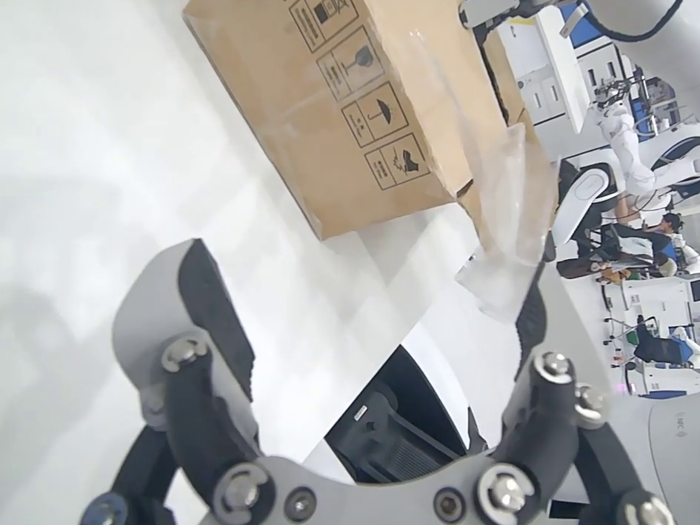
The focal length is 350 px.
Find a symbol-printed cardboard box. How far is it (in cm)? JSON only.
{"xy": [326, 20], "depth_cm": 24.2}
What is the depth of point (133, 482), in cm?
7.1
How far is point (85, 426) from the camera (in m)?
0.192
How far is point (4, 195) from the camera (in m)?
0.189
